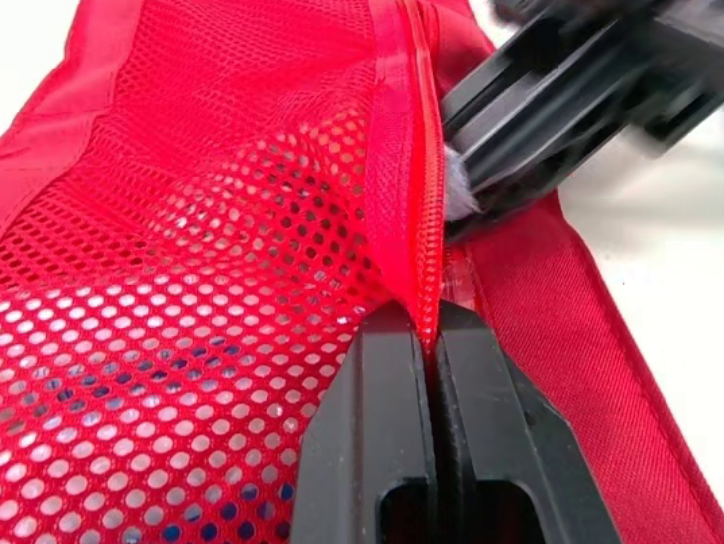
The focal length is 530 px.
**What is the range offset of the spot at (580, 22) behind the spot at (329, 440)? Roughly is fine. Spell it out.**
Five centimetres.

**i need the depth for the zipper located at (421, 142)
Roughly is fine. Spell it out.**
Eleven centimetres.

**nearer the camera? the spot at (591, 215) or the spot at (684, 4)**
The spot at (684, 4).

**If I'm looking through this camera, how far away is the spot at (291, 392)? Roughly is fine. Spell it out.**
Ten centimetres.

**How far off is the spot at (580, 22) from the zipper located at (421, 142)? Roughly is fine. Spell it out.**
Four centimetres.

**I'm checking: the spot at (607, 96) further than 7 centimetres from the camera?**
Yep.

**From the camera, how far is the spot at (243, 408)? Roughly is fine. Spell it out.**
Nine centimetres.

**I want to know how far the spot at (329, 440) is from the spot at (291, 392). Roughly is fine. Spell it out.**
Four centimetres.

